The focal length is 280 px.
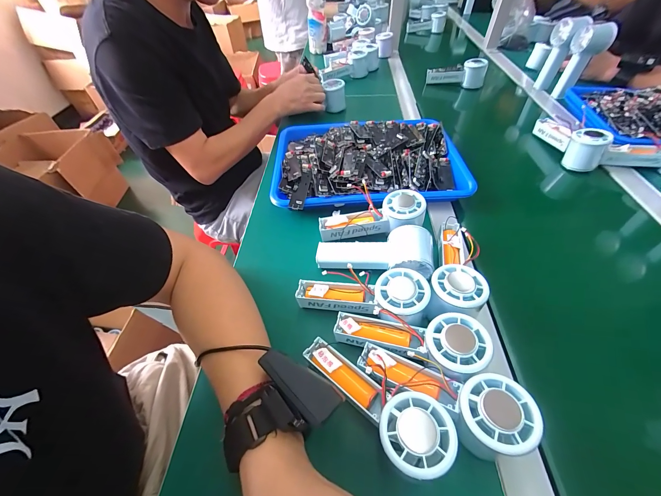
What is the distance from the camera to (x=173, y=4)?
1.865 ft

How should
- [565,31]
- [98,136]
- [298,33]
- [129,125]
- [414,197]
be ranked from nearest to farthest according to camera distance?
[414,197] → [129,125] → [565,31] → [298,33] → [98,136]

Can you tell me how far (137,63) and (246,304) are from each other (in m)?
0.498

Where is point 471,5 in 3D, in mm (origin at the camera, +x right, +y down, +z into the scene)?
(726, -1249, 1448)

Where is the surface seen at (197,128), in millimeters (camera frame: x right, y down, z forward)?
(-291, -260, 614)

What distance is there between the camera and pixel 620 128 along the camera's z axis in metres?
0.537

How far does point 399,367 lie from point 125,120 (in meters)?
0.694

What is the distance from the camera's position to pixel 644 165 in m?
0.501

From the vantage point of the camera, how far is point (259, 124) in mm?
675

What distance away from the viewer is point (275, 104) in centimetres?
66.2

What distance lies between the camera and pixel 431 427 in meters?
0.218

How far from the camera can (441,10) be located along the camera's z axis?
1.164 metres

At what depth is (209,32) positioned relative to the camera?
75.5 centimetres

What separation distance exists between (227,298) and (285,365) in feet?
0.355

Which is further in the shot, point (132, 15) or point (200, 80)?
point (200, 80)

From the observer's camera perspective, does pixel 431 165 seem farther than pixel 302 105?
No

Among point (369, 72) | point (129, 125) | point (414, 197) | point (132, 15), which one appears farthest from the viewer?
point (369, 72)

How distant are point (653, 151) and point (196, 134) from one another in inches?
34.15

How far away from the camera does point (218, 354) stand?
257 millimetres

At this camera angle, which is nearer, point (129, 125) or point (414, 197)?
point (414, 197)

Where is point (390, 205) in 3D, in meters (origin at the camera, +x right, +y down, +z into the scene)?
(0.084, -0.060, 0.393)

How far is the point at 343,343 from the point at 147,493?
0.905 ft

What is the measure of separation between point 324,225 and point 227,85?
68.9 centimetres
